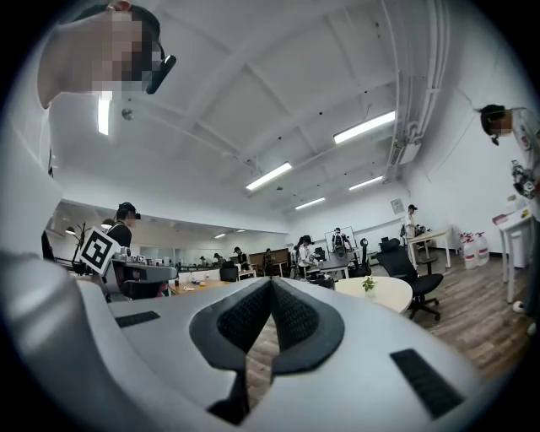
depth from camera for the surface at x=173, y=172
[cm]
277.6 centimeters
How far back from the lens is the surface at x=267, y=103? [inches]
81.2 inches
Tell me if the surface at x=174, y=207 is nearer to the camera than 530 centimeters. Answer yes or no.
yes
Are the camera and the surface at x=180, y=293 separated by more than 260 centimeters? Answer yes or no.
no
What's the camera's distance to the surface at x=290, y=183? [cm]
462.5 centimeters
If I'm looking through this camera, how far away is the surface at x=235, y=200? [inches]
174.9 inches
